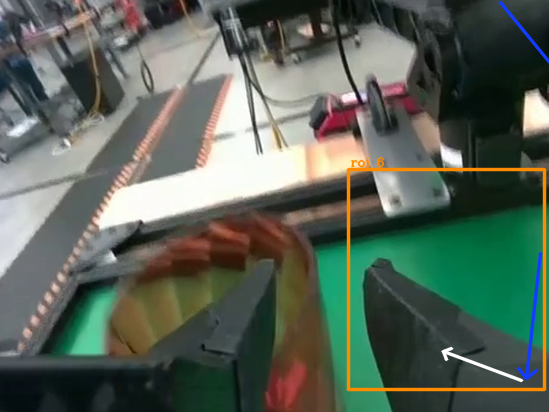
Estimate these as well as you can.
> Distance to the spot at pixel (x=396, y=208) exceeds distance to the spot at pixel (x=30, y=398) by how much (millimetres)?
254
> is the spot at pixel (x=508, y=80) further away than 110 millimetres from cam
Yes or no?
yes
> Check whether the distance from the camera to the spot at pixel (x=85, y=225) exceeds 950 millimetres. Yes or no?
yes
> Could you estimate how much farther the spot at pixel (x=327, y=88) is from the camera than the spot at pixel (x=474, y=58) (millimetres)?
2523
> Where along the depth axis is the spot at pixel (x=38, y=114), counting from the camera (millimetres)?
3751
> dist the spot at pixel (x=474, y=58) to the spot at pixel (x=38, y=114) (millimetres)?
4331
